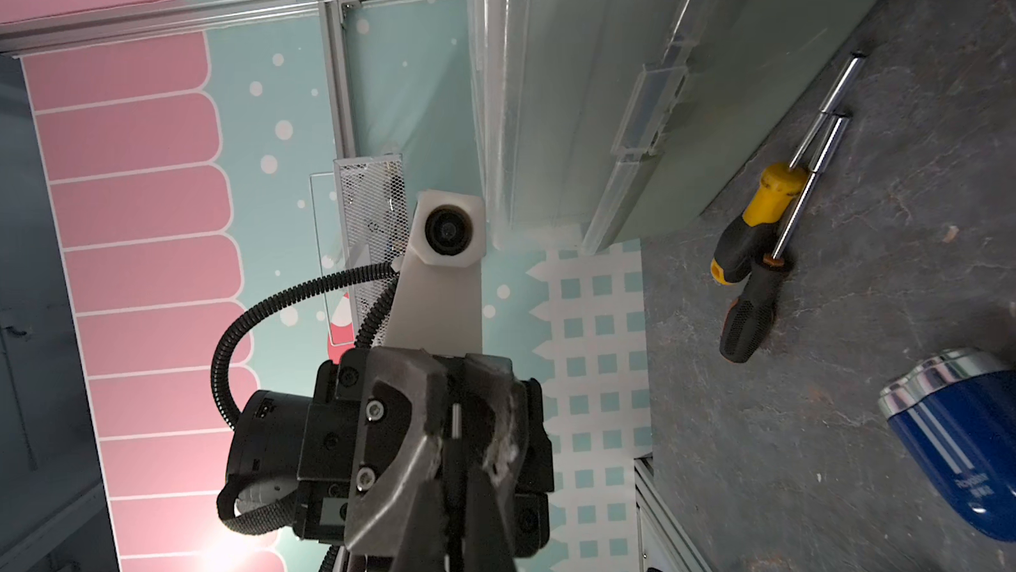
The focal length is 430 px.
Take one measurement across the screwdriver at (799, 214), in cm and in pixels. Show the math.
Real size ≈ 19.1 cm
Opposite edges: (729, 360), (847, 115)
Apparent size = √((847 - 729)² + (360 - 115)²) = 272 px
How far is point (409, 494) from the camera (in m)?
0.13
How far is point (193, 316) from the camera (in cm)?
73.4
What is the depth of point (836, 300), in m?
0.29
